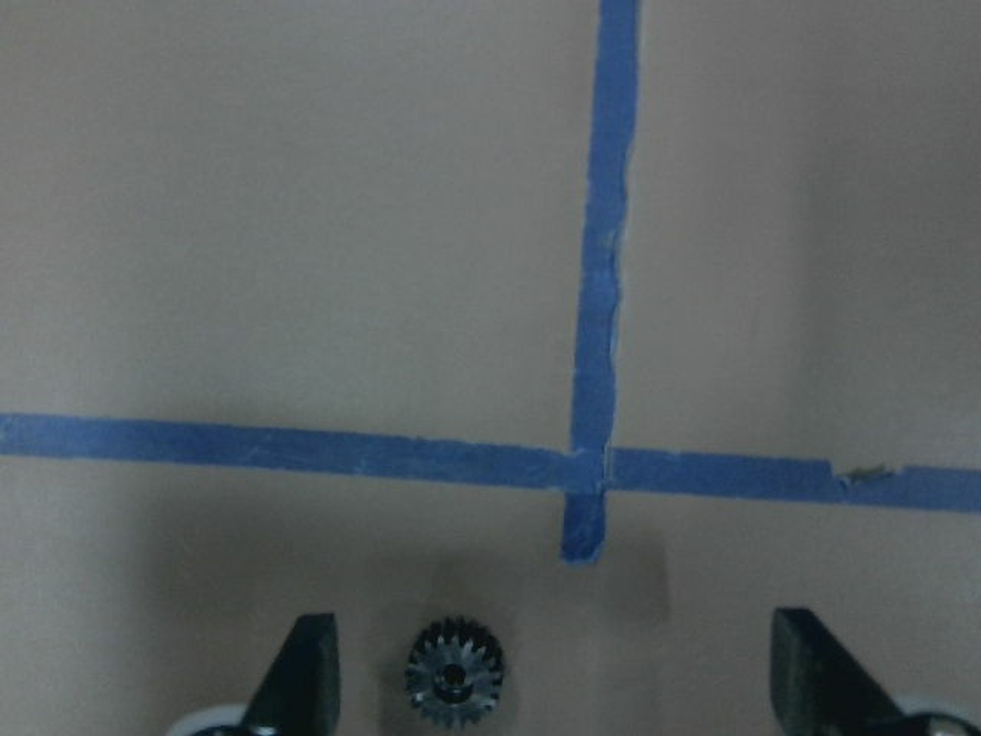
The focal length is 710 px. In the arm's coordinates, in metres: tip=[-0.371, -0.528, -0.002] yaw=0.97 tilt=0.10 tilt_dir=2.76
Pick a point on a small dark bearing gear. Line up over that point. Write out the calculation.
Small dark bearing gear: at (454, 673)
Spot straight below the gripper: (548, 616)
Offset right in the image ≈ -0.022 m
Offset up in the image ≈ -0.010 m
Image right, in the arm's axes = (cos(yaw), sin(yaw)) = (cos(0.97), sin(0.97)) = (0.565, 0.825)
Image up, in the arm's axes = (-sin(yaw), cos(yaw)) = (-0.825, 0.565)
Move = offset right · image right + offset up · image up = -0.022 · (0.565, 0.825) + (-0.010) · (-0.825, 0.565) = (-0.004, -0.024) m
Goal = tip + move = (-0.371, -0.528) + (-0.004, -0.024) = (-0.375, -0.552) m
Length of the move = √((-0.004)² + (-0.024)²) = 0.024 m
Lined up already (within 0.02 m)? 0.024 ≥ 0.02, so no
